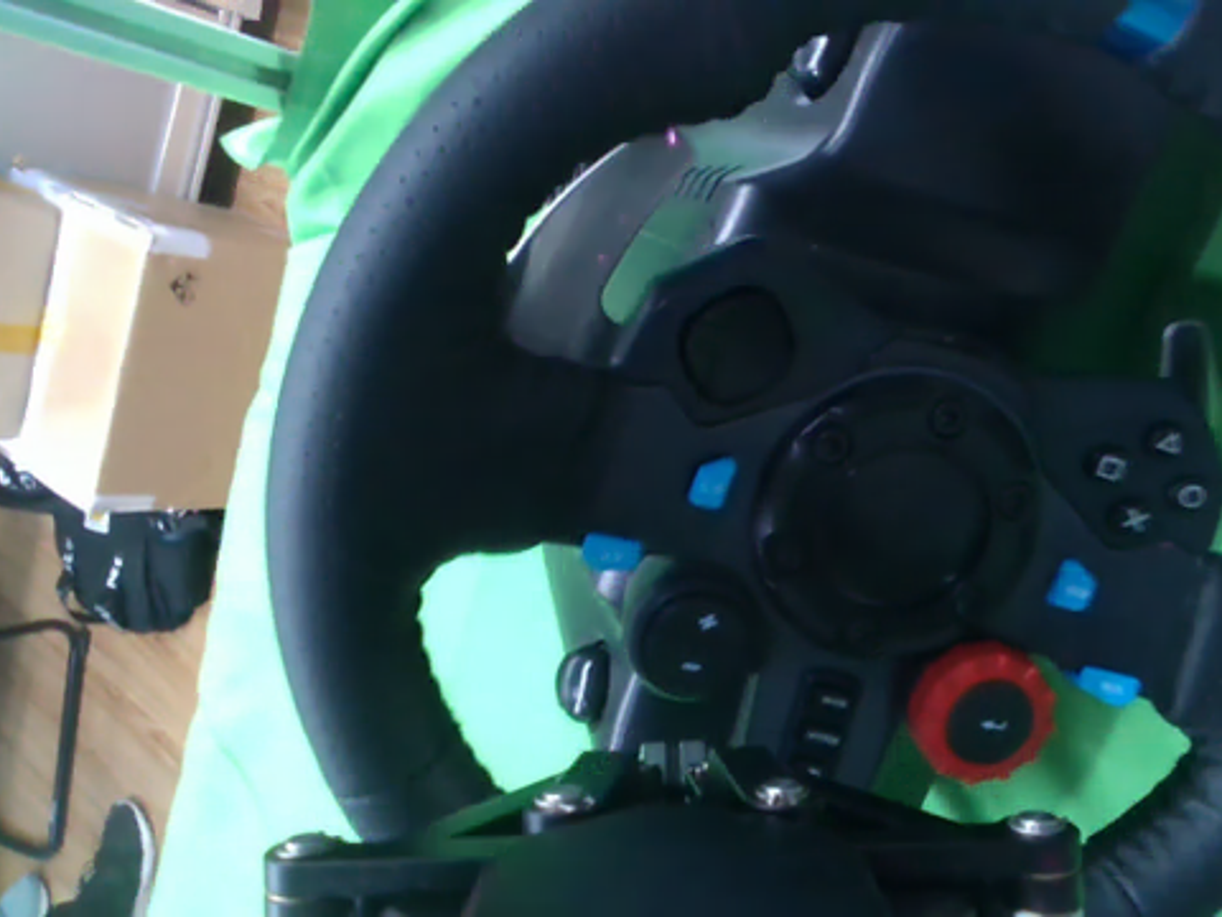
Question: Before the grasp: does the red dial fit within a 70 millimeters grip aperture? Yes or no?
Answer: Yes

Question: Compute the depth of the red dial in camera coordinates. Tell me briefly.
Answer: The estimated depth of the red dial from the camera is 276 millimeters.

